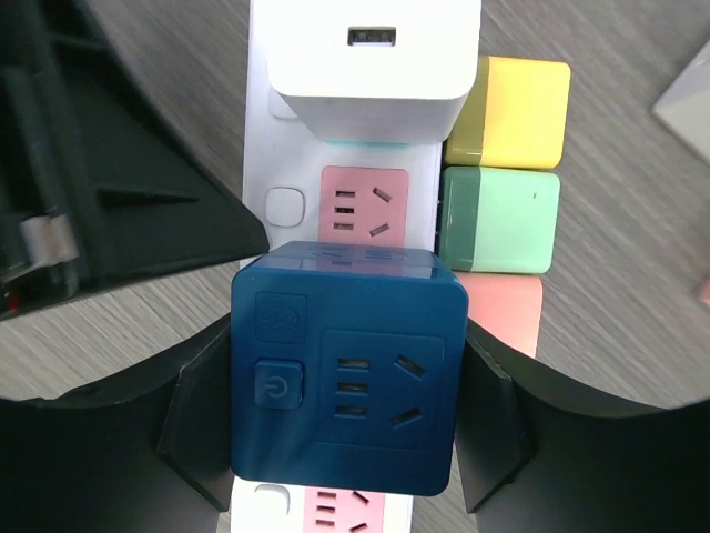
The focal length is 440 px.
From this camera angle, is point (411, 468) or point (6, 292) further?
point (411, 468)

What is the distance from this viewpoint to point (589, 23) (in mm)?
194

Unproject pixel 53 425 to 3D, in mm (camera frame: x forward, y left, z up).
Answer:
(49, 35, -18)

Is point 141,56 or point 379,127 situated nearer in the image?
point 379,127

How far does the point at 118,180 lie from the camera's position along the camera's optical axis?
0.12m

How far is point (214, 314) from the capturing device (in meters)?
0.21

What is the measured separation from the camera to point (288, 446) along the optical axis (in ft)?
0.37

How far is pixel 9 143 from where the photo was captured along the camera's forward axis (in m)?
0.09

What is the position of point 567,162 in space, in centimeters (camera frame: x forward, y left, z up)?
(20.0, -9.8, 4.8)

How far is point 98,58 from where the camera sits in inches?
4.46

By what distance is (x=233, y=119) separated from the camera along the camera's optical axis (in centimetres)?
20.0

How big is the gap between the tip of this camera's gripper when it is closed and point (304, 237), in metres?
0.04

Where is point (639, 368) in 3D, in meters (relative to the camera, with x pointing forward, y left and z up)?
(0.209, -0.138, -0.050)

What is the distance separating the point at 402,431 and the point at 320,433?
0.02 meters

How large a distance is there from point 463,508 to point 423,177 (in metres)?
0.17

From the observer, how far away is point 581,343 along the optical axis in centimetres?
20.8

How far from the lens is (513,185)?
0.519 ft

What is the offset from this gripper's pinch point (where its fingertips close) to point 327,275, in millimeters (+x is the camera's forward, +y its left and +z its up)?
(-44, 4, 16)

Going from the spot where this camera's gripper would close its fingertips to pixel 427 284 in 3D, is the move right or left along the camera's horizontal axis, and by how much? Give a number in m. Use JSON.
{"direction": "right", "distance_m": 0.020}

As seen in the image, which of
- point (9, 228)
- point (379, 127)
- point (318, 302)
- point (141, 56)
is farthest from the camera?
point (141, 56)

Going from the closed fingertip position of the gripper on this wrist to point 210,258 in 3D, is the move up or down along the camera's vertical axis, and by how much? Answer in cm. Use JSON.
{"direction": "up", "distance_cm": 2.0}

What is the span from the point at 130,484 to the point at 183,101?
178 mm

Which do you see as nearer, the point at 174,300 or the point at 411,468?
the point at 411,468

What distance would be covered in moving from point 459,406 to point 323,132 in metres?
0.10

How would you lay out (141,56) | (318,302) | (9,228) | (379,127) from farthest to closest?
(141,56), (379,127), (318,302), (9,228)

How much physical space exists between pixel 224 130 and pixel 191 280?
72 mm

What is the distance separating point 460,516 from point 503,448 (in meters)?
0.16
